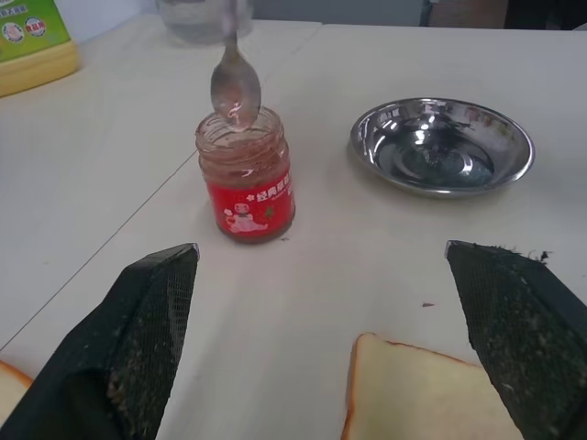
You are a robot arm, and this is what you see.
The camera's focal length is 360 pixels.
<question>What's the 3D distance the spot at <390, 395> to the spot at <384, 172> in cm? Round it.</question>
<answer>16</answer>
<question>What's the 3D distance the spot at <27, 371> to the spot at <306, 322> in cm? Round it.</question>
<answer>16</answer>
<question>What's the 3D distance the spot at <15, 390> to the spot at <495, 355> in cm? Round it.</question>
<answer>22</answer>
